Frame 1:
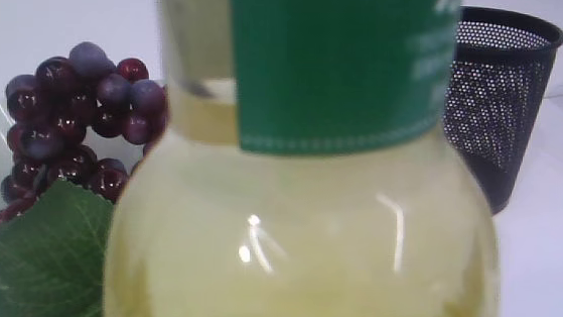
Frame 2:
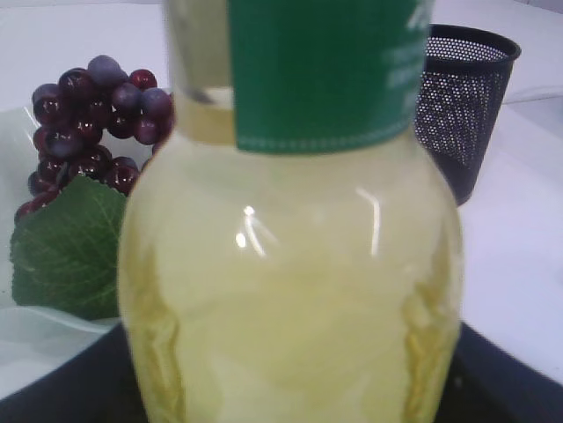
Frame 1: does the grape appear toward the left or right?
left
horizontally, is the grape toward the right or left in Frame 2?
left
